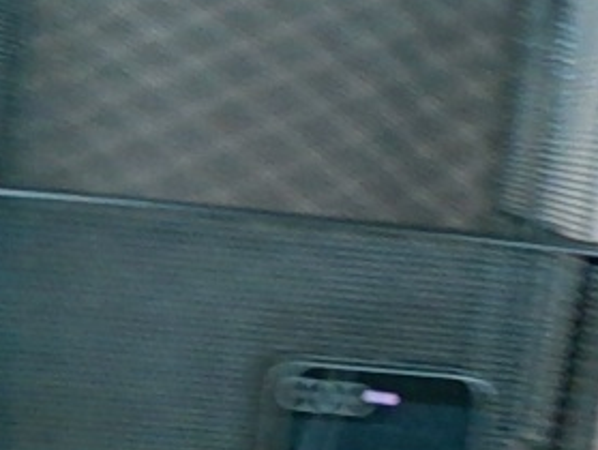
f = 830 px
Give me the depth of point (258, 393). (in millimeters) Roughly is fine. approx. 408mm
Give me the depth of point (101, 76). (in millimeters) Roughly is fine. approx. 392mm
Give me the depth of point (268, 198). (in millimeters) Roughly is fine. approx. 405mm
Give me the depth of point (247, 142). (in millimeters) Roughly is fine. approx. 401mm
Give me the depth of point (339, 322). (in millimeters) Roughly is fine. approx. 405mm
Give me the depth of point (71, 373). (in millimeters) Roughly is fine. approx. 402mm
What's the distance from my viewpoint to point (146, 268), in millimeters? Roughly is fine. approx. 398mm
What distance separates point (339, 322) from point (101, 76), in millimeters? Roughly is fine. approx. 164mm
